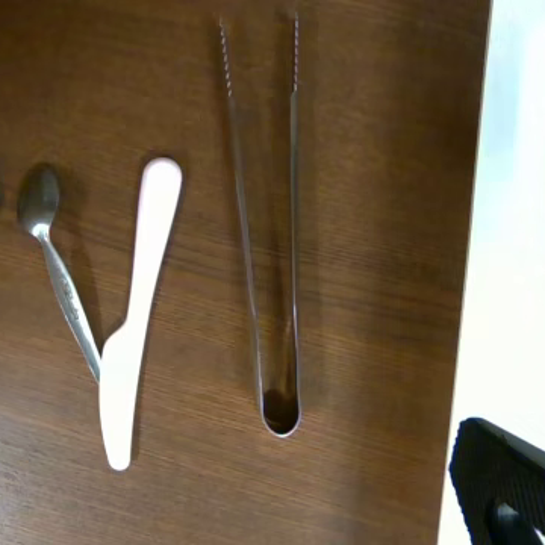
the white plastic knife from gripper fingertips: 19.0 cm.
